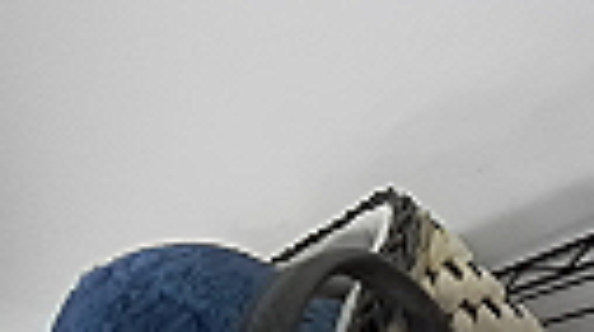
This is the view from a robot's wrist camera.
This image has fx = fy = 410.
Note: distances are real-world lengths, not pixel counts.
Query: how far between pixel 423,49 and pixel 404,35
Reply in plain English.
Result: About 0.7 in apart.
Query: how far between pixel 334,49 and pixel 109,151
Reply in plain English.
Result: About 14.4 in apart.
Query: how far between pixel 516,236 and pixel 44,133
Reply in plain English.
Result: About 24.5 in apart.
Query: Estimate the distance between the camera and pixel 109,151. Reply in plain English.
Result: Roughly 22.1 in from the viewpoint.
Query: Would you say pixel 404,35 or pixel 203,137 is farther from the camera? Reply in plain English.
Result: pixel 203,137
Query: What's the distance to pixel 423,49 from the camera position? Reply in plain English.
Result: I'd say 12.4 in.
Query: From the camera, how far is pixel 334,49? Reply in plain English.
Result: 13.6 in from the camera.
